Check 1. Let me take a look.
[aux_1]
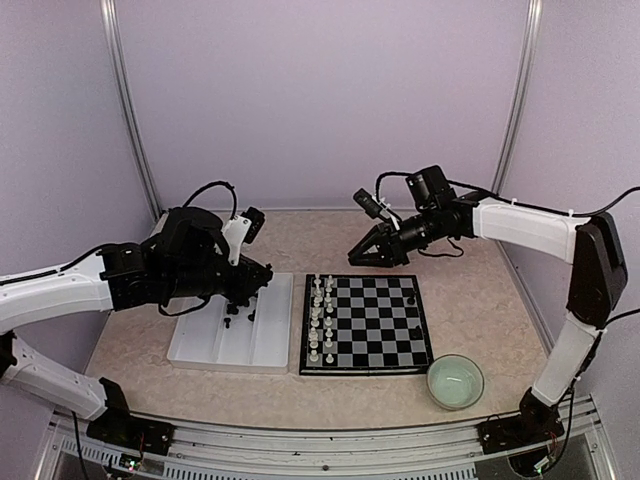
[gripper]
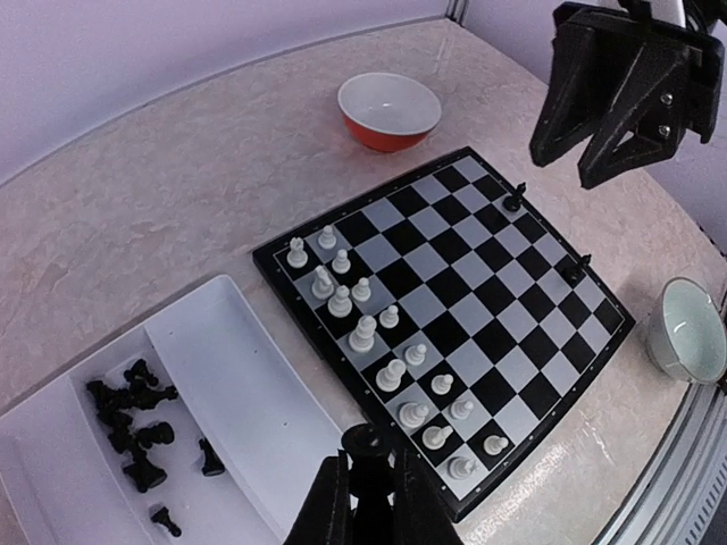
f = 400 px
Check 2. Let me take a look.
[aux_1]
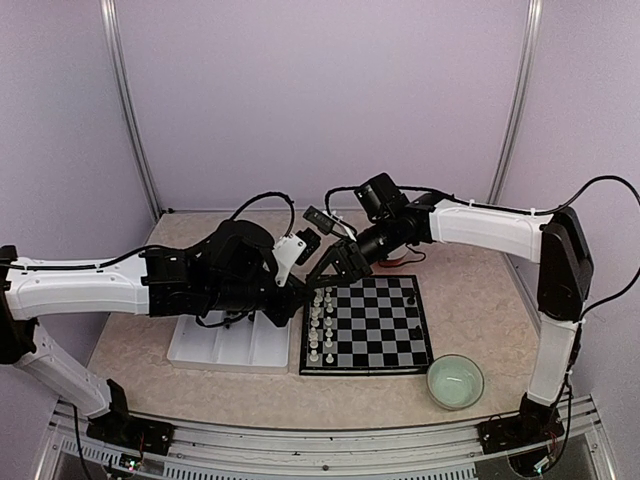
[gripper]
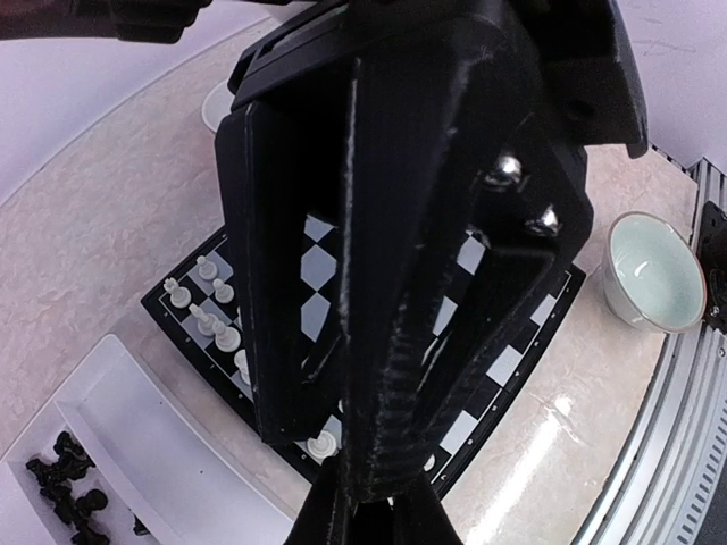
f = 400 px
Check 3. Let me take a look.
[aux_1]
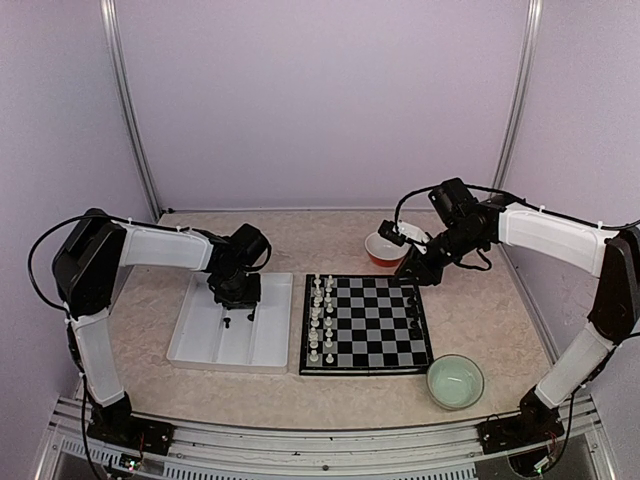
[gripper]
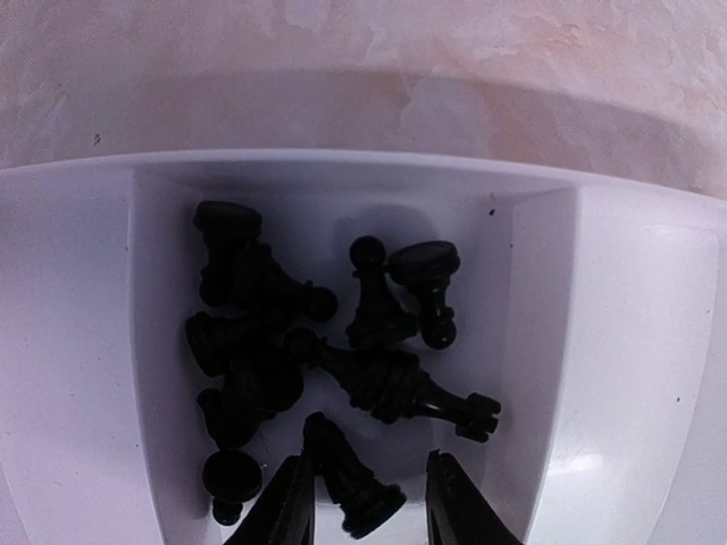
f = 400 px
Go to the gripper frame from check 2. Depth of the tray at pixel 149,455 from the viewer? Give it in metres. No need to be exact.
0.26
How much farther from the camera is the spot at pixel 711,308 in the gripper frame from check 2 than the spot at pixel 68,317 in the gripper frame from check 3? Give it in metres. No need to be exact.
0.23
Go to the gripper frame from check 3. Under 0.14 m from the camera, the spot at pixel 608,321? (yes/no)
Yes
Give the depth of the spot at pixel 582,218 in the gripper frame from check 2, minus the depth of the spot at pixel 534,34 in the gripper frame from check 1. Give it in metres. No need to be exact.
-0.56
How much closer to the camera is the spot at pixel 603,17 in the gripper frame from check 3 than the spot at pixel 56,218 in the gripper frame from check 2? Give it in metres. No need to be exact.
0.27
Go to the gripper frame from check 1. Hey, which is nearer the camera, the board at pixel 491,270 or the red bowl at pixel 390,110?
board
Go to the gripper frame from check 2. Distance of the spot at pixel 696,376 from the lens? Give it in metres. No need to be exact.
0.30
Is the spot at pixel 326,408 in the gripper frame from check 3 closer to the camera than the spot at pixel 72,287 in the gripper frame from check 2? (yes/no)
Yes
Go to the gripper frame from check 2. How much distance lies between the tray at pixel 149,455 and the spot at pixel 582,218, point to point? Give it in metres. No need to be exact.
0.32
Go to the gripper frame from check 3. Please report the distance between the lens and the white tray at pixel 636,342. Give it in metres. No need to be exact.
0.10
